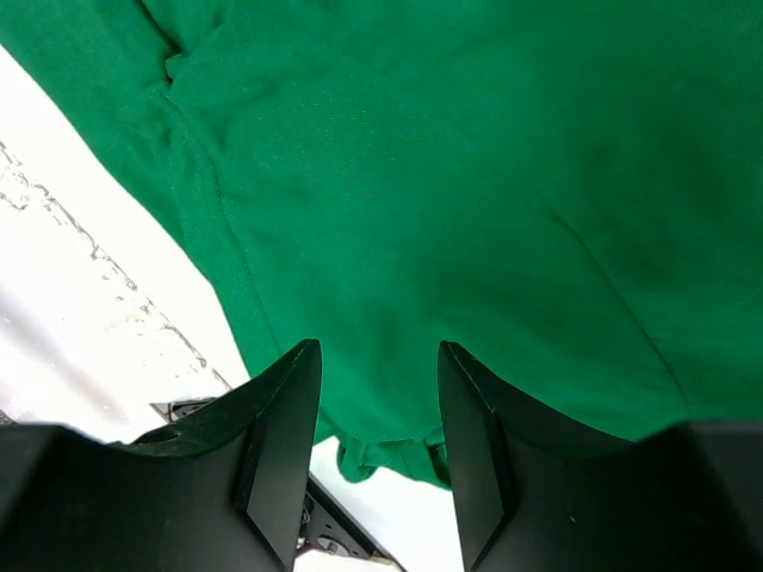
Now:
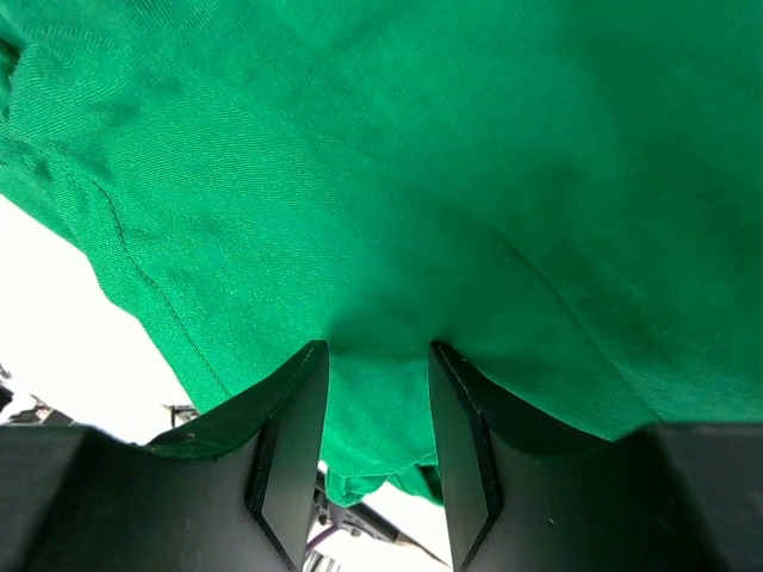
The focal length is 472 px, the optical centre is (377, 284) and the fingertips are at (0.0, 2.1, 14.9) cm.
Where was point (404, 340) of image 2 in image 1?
[445, 301]
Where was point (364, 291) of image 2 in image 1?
[420, 255]
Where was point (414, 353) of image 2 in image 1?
[451, 315]
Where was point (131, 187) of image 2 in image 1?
[241, 155]
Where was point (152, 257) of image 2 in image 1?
[242, 217]
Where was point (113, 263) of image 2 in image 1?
[206, 221]
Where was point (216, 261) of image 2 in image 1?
[296, 225]
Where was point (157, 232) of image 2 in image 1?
[252, 196]
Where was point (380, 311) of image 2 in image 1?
[430, 274]
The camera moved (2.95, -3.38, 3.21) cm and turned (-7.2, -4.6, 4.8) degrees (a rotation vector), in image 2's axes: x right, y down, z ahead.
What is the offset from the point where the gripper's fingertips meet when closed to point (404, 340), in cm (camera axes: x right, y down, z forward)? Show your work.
In image 1: (445, 301)
Lens distortion: small
Corrected for the turn = (445, 301) rotated by (7.2, 4.6, -4.8) degrees = (483, 234)
Shift in y = 234 − 340 = -106 px
Pixels from centre = 234 − 284 = -50 px
Depth = (focal length × move down − pixels from centre × move ahead) / shift = (472 × (-3.38) − (-50) × 3.21) / (-106) = (-1595.36 − (-160.5)) / (-106) = -1434.86 / (-106) = 13.5 cm
Right of the camera = (x − centre x) × depth / focal length = (404 − 377) × 13.5 / 472 = 0.8 cm
Down from the camera = (y − centre y) × depth / focal length = (340 − 284) × 13.5 / 472 = 1.6 cm
Offset = (right, down, depth) − fingertips = (0.8, 1.6, 13.5) − (0.0, 2.1, 14.9) = (0.8, -0.5, -1.4) cm
Is that point where the fingertips would close? maybe
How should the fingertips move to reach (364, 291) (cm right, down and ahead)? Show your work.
In image 1: (420, 255)
Lens distortion: small
Corrected for the turn = (420, 255) rotated by (7.2, 4.6, -4.8) degrees = (454, 189)
Shift in y = 189 − 291 = -102 px
Pixels from centre = 189 − 284 = -95 px
Depth = (focal length × move down − pixels from centre × move ahead) / shift = (472 × (-3.38) − (-95) × 3.21) / (-102) = (-1595.36 − (-304.95)) / (-102) = -1290.41 / (-102) = 12.7 cm
Right of the camera = (x − centre x) × depth / focal length = (364 − 377) × 12.7 / 472 = -0.3 cm
Down from the camera = (y − centre y) × depth / focal length = (291 − 284) × 12.7 / 472 = 0.2 cm
Offset = (right, down, depth) − fingertips = (-0.3, 0.2, 12.7) − (0.0, 2.1, 14.9) = (-0.3, -1.9, -2.2) cm
Is that point where the fingertips would close? no
